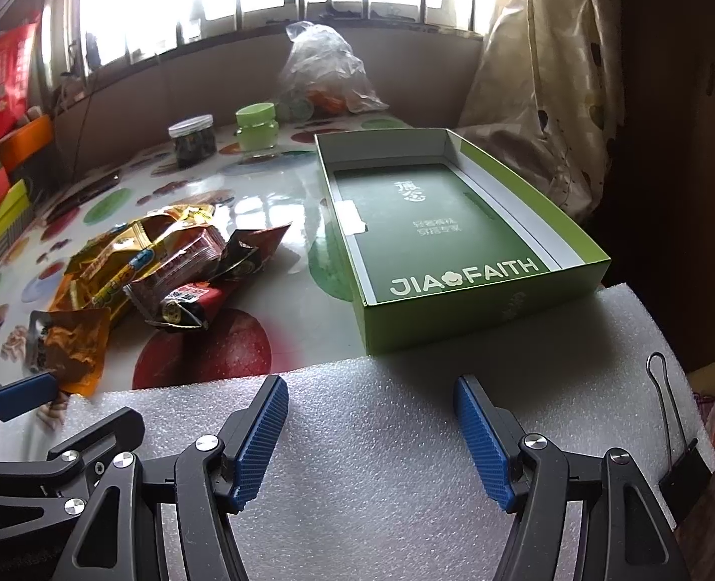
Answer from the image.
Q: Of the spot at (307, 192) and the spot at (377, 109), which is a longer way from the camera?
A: The spot at (377, 109)
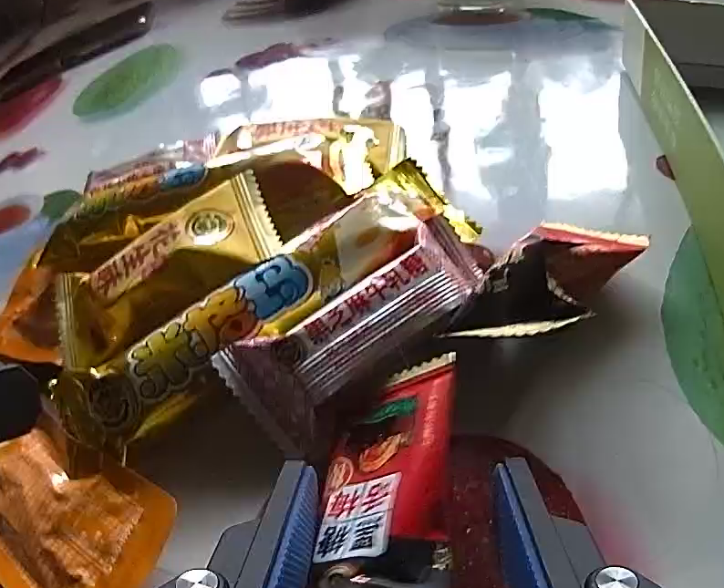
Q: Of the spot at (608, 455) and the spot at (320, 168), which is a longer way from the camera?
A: The spot at (320, 168)
